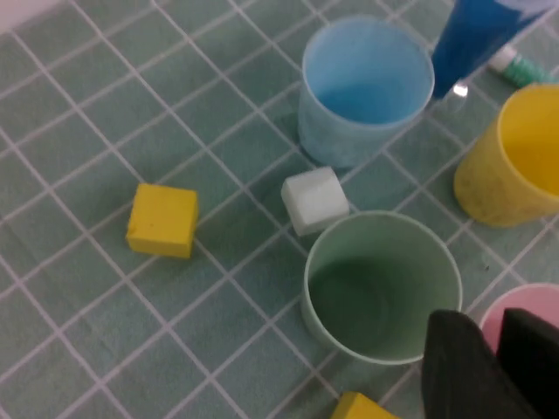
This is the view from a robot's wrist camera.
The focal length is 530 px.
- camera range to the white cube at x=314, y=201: 33 centimetres.
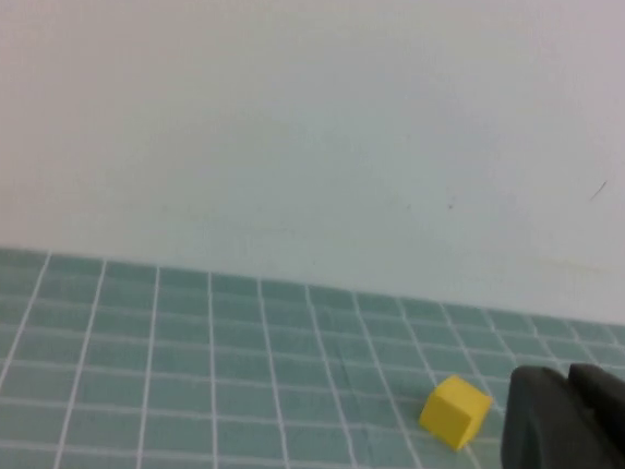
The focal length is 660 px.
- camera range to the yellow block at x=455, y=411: 49 centimetres.
